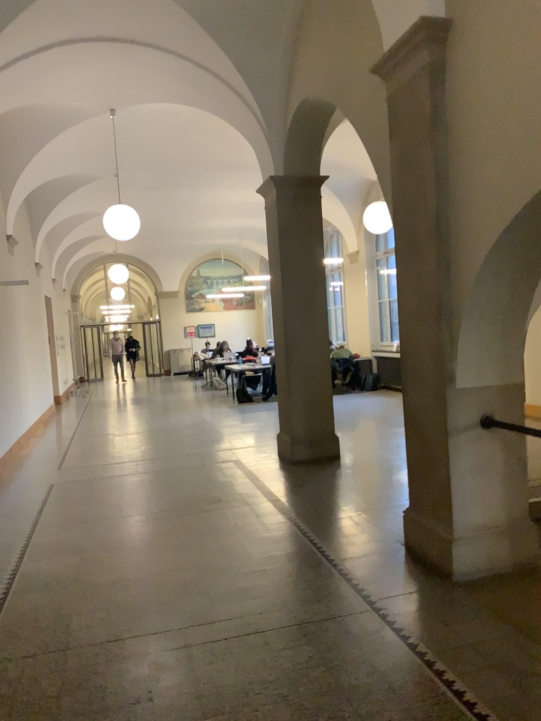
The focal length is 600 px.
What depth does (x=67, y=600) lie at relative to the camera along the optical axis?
360 centimetres

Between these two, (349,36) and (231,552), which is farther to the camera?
(349,36)

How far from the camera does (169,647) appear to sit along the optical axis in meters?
3.00

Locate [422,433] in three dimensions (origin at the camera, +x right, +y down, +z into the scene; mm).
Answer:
(1005, 532, 3920)

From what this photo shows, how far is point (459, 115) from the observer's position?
3383 millimetres

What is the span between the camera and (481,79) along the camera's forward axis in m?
3.15

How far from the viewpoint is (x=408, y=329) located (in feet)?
13.3

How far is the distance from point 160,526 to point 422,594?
7.36 ft

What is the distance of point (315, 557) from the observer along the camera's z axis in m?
4.04

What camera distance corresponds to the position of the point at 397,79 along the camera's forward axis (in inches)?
147

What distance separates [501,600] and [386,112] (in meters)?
3.15

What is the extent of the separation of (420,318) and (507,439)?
0.92 m

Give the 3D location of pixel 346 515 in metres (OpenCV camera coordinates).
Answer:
(0.62, 1.31, 4.82)

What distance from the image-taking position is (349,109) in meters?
4.75

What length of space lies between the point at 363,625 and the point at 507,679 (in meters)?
0.75

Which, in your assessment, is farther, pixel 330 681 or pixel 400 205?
pixel 400 205

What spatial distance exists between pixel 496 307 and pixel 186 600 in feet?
8.19

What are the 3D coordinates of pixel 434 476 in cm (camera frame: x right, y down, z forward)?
(103, 77, 373)

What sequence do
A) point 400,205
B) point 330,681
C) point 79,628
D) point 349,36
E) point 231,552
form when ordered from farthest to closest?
point 349,36 > point 231,552 > point 400,205 > point 79,628 > point 330,681

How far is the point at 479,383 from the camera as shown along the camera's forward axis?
143 inches

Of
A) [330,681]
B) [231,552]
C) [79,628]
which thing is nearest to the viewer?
[330,681]

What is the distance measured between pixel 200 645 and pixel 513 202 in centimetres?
273

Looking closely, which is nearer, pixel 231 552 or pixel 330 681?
pixel 330 681
